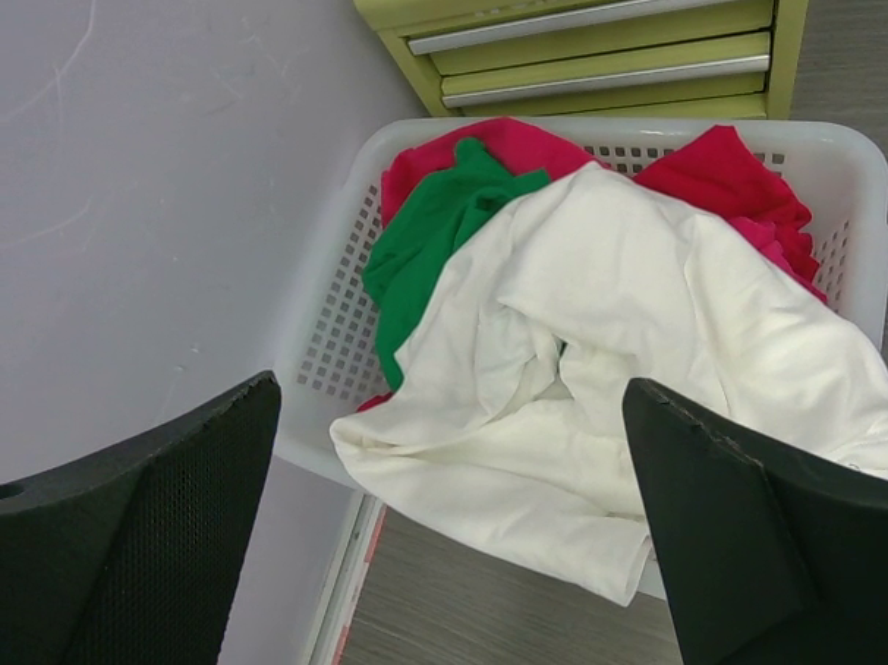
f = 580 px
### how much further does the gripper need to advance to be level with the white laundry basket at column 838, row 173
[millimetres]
176 millimetres from the fingertips.

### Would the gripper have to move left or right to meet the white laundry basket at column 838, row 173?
For the white laundry basket at column 838, row 173, it's right.

